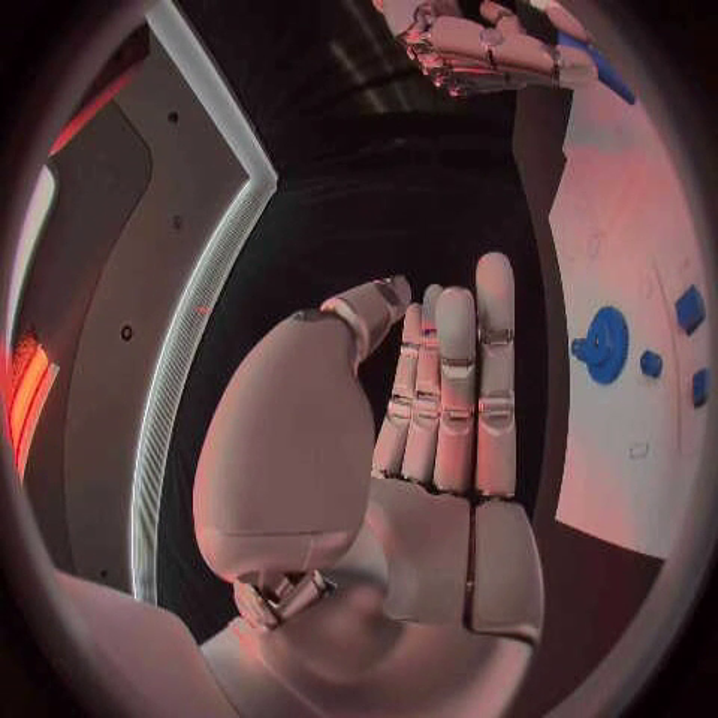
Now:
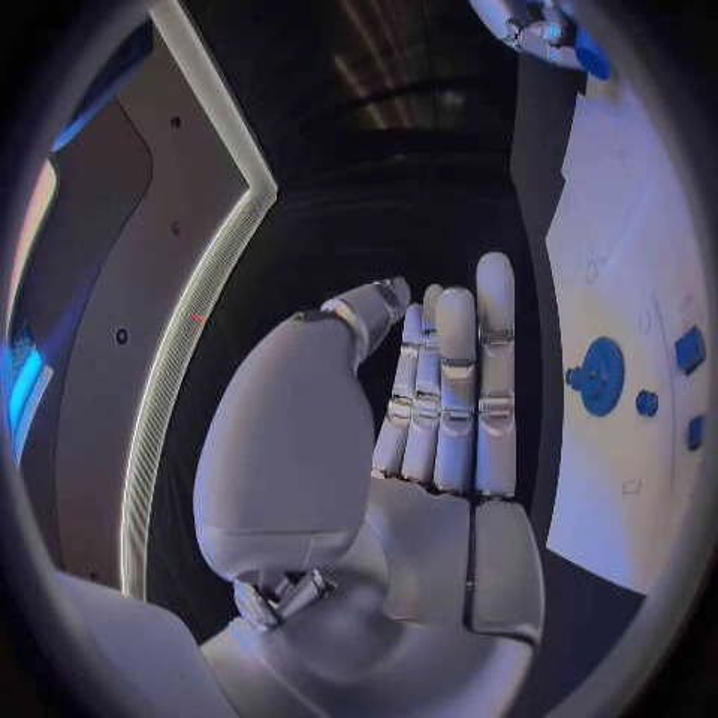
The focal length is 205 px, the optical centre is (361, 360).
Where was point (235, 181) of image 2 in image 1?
[235, 173]
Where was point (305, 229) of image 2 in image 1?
[307, 217]
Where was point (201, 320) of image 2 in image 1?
[205, 313]
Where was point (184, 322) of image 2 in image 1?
[188, 316]
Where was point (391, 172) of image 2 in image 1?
[392, 157]
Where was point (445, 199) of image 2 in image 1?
[447, 182]
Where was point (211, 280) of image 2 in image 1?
[214, 272]
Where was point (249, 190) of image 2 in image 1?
[249, 181]
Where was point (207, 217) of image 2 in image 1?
[207, 210]
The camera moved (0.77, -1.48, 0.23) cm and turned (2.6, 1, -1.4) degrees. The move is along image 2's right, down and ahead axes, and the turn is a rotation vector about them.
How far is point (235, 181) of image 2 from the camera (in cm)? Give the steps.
Same point in image 1: (235, 173)
Lens distortion: too large to triangulate
Estimated depth ≈ 109.3 cm
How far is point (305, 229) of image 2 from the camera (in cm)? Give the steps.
Same point in image 1: (307, 217)
Lens distortion: too large to triangulate
Estimated depth ≈ 100.2 cm
